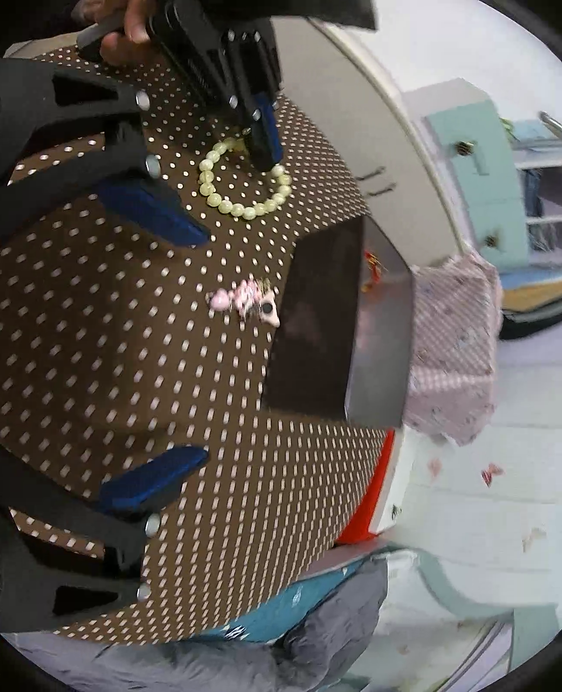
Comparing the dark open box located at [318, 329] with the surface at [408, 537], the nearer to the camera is the dark open box located at [318, 329].
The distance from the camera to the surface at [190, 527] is 13.5 cm.
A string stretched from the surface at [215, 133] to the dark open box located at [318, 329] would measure 17.4 cm.
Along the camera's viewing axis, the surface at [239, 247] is 17.4 cm out.
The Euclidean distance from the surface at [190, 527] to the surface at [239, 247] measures 19.1 cm.
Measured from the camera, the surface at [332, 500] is 23.3 cm away.
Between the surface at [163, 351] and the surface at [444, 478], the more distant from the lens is the surface at [444, 478].
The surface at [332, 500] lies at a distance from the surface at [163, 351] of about 21.4 cm.
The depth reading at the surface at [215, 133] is 15.7 cm.
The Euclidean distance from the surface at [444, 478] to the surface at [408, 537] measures 39.8 cm.
